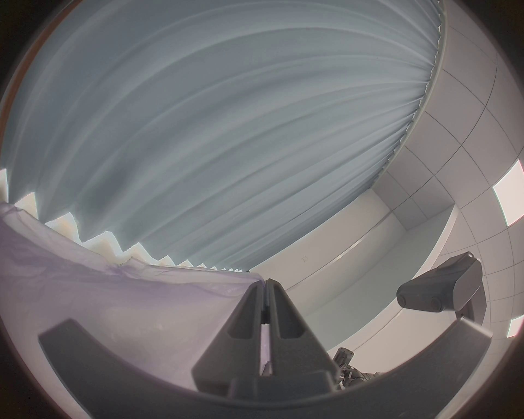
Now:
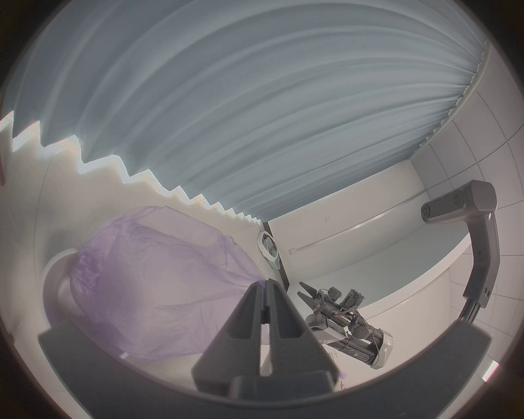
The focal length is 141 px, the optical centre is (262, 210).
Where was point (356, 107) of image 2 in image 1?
[313, 173]
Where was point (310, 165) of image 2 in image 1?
[281, 221]
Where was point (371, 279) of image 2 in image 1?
[359, 305]
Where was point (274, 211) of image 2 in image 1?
[254, 261]
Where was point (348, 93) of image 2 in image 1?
[305, 165]
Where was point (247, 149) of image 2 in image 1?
[225, 220]
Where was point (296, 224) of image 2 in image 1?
[277, 268]
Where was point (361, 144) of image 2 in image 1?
[323, 195]
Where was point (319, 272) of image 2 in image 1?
[308, 310]
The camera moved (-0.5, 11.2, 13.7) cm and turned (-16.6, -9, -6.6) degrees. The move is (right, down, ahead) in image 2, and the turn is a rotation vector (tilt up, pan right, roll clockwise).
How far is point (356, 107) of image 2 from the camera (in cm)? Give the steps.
Same point in image 1: (313, 173)
Lens distortion: too large to triangulate
Depth ≈ 51.0 cm
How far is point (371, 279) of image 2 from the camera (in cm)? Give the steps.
Same point in image 1: (359, 305)
Lens distortion: too large to triangulate
Depth ≈ 141.6 cm
